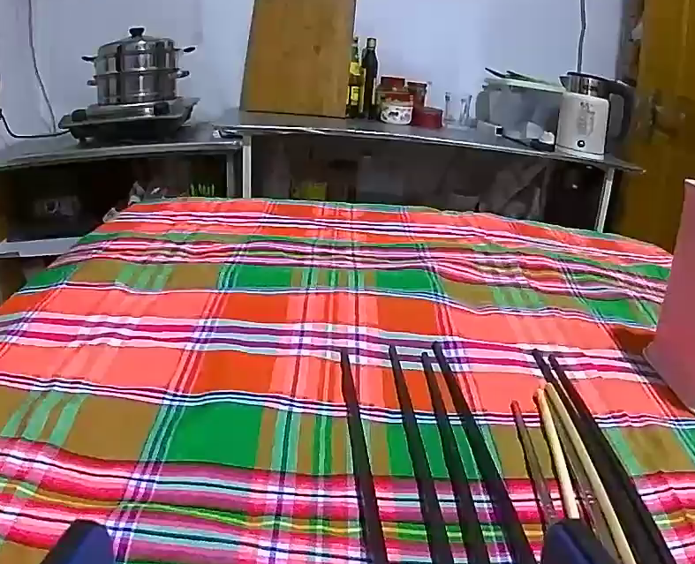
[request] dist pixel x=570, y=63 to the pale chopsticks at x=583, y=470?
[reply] ~1.828 m
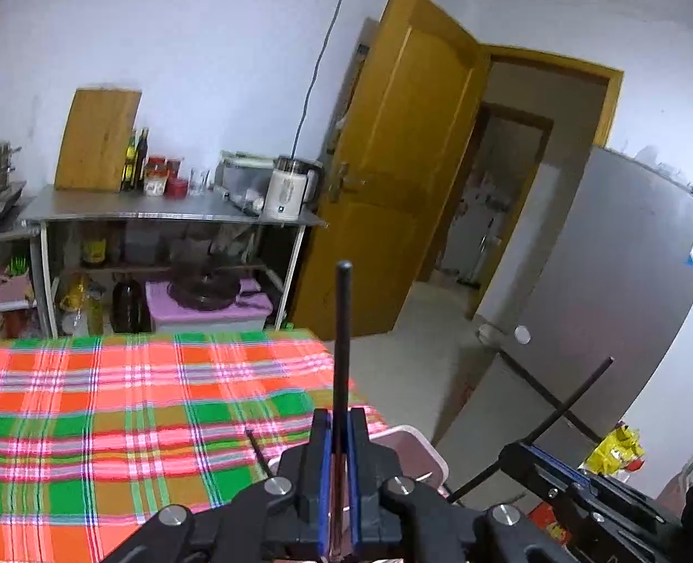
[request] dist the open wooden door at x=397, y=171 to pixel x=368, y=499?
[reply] ~1.683 m
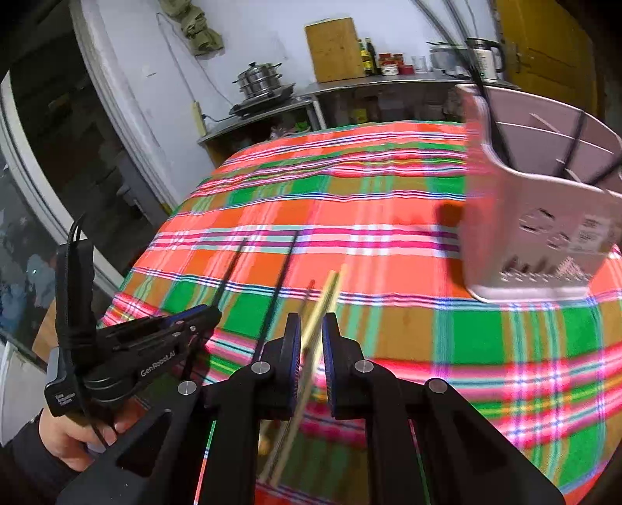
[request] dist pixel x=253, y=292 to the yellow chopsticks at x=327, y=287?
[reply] ~0.075 m
